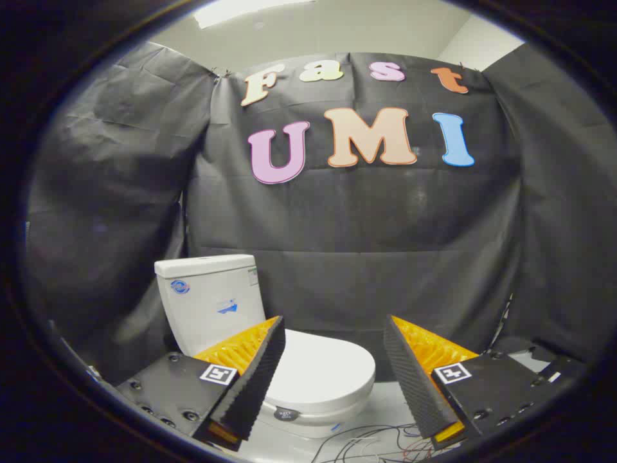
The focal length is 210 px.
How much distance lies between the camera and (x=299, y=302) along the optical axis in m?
0.813

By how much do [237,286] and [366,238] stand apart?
1.605 feet

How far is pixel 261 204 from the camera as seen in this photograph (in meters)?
0.864

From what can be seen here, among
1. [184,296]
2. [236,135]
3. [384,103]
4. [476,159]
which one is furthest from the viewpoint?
[236,135]

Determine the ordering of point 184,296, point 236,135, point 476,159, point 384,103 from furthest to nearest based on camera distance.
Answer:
point 236,135, point 384,103, point 476,159, point 184,296

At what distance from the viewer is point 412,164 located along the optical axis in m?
0.667

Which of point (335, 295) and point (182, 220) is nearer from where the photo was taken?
point (335, 295)

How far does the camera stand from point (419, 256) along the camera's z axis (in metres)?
0.692

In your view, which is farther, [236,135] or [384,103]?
[236,135]

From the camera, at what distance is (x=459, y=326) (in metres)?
0.609

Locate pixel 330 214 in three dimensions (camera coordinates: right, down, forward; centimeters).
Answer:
(7.9, -7.3, 77.8)

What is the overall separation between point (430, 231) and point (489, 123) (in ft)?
2.180

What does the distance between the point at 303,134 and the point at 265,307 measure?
84.0 cm

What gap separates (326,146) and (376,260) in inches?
20.80

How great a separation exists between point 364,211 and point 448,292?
0.494m

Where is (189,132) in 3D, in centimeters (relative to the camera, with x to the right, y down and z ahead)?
(-61.5, -56.2, 81.5)

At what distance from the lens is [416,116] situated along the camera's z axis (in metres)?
0.634

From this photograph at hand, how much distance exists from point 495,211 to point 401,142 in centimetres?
49.8

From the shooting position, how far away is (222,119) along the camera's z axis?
34.94 inches

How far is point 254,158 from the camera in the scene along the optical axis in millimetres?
855

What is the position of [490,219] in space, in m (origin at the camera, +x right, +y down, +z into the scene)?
(0.702, -0.065, 0.596)

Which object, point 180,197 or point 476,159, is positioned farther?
point 180,197

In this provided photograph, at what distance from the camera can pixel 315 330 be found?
79.2 cm
